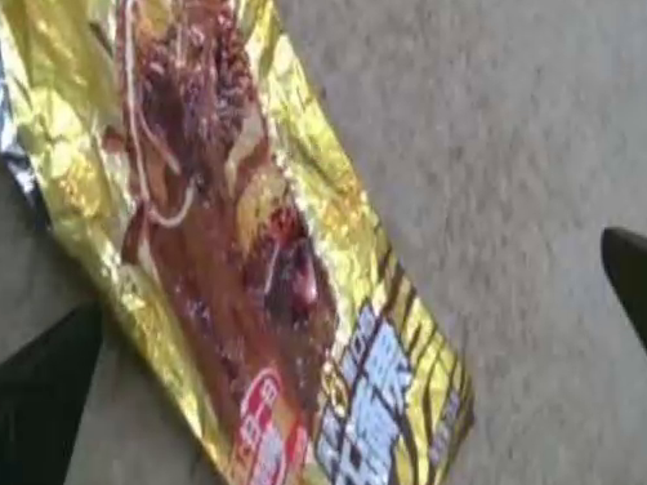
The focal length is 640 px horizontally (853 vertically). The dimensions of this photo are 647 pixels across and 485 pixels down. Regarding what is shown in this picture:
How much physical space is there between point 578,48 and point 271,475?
7.92 inches

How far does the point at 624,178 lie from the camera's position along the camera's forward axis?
0.284m

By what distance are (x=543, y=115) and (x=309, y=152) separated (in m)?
0.129

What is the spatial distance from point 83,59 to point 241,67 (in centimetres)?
3.6

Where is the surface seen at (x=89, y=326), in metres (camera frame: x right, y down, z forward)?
(-0.044, 0.012, 0.119)

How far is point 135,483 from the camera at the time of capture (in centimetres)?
13.4

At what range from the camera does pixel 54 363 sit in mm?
104

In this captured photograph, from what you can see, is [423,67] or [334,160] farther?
[423,67]

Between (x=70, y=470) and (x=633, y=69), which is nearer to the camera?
(x=70, y=470)

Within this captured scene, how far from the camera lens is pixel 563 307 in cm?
24.4

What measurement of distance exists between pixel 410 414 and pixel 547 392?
0.082 meters

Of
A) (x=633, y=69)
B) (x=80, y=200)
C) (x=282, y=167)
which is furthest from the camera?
(x=633, y=69)

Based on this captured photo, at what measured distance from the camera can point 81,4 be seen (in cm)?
11.8

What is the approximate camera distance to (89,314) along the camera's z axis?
0.395 feet

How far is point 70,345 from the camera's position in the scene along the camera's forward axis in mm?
110

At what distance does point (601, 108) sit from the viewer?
0.277 meters

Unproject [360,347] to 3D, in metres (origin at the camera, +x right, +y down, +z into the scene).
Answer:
(0.009, 0.019, 0.162)

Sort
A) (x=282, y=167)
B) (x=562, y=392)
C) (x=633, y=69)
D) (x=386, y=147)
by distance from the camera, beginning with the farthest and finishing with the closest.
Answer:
(x=633, y=69) → (x=562, y=392) → (x=386, y=147) → (x=282, y=167)

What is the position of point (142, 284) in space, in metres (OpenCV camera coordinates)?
(-0.036, 0.006, 0.125)

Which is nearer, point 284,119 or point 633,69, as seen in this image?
point 284,119

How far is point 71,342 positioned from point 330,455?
0.067 metres

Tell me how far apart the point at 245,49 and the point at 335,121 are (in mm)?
40

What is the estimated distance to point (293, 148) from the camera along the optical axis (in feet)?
0.494
